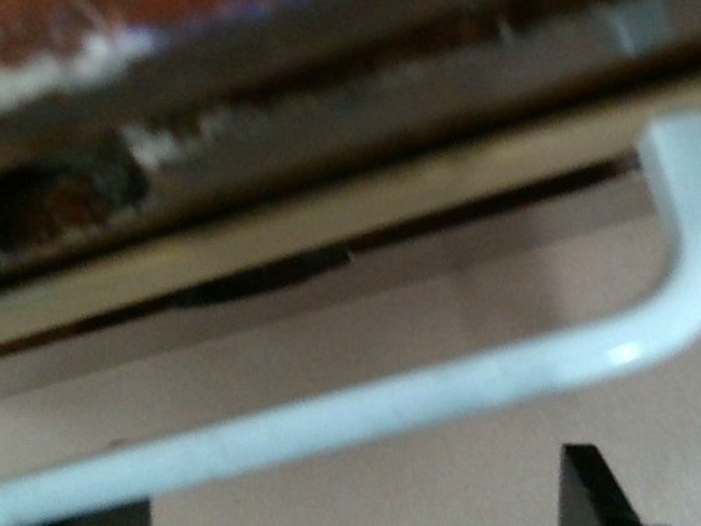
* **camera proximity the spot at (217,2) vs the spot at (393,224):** the spot at (217,2)
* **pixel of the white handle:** (539,373)
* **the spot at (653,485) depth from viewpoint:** 22.7 cm
